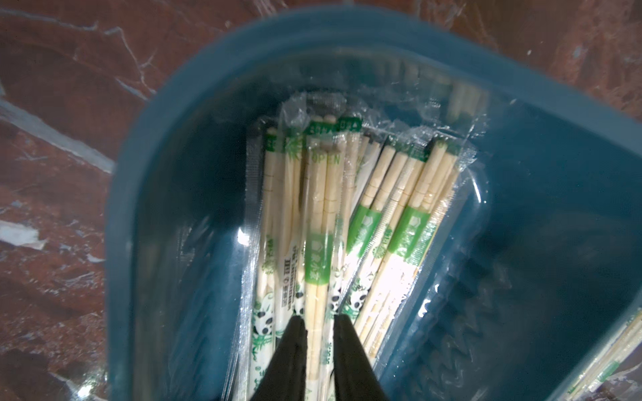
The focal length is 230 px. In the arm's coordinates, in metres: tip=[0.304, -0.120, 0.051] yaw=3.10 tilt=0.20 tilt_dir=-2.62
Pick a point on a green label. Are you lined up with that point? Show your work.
Green label: at (413, 220)
Where the gripper would land: (313, 290)
Error right in the picture ~ 0.056 m
Error up in the picture ~ 0.027 m
Picture right, in the arm's axes = (cos(yaw), sin(yaw)) = (cos(3.10), sin(3.10)) = (-0.999, 0.042)
Picture up, in the arm's axes = (-sin(yaw), cos(yaw)) = (-0.042, -0.999)
Move = error right * picture right + error up * picture up = 0.056 * (-0.999, 0.042) + 0.027 * (-0.042, -0.999) = (-0.057, -0.025) m
Goal = tip + move = (0.304, -0.120) + (-0.057, -0.025) = (0.247, -0.145) m
Length of the move = sqrt((-0.057)**2 + (-0.025)**2) = 0.062 m
Lined up (within 0.02 m)? 0.062 >= 0.02, so no
